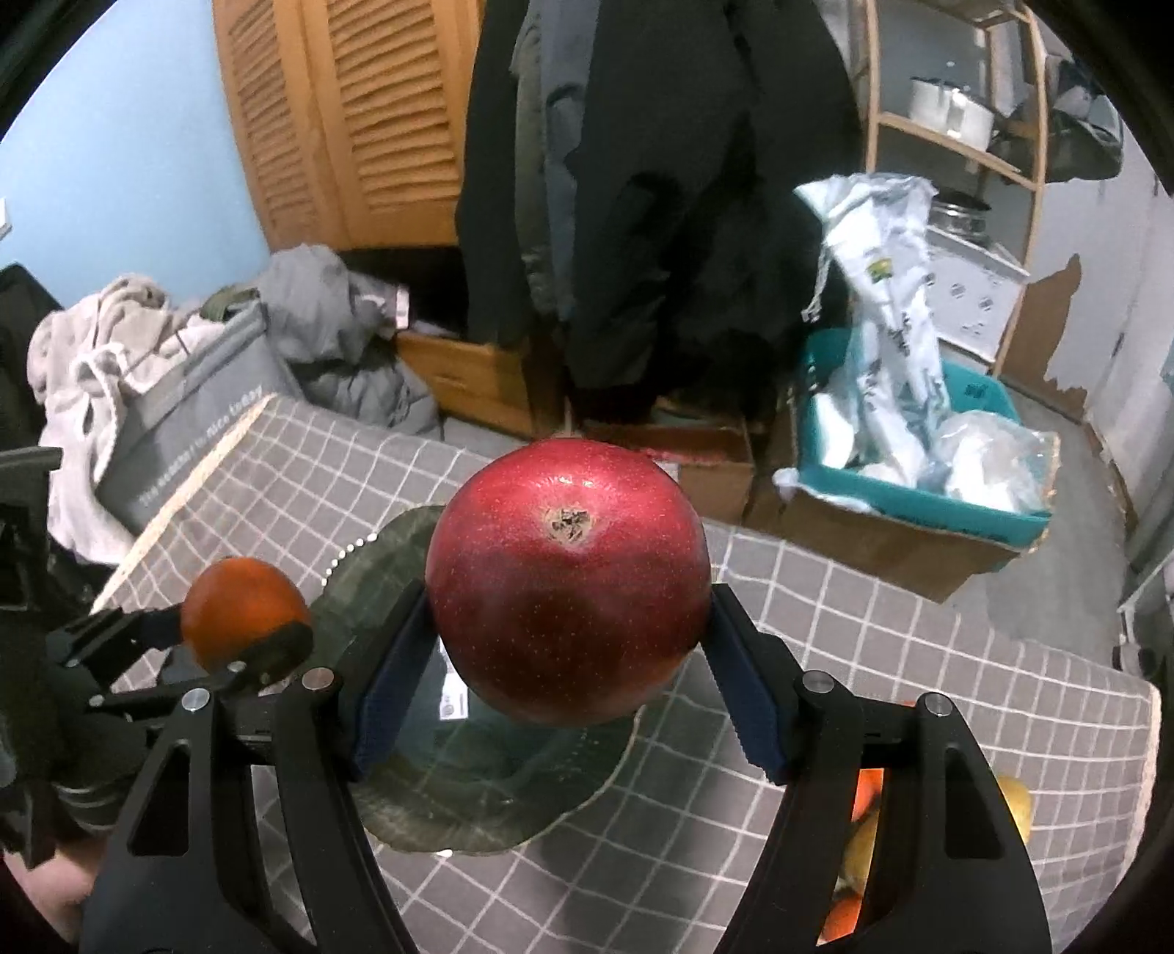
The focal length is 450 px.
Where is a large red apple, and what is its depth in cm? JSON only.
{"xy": [569, 561], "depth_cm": 8.3}
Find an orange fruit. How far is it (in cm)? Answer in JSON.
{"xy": [242, 597], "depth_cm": 14.6}
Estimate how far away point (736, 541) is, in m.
0.309
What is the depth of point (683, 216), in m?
0.407
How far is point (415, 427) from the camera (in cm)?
91.1
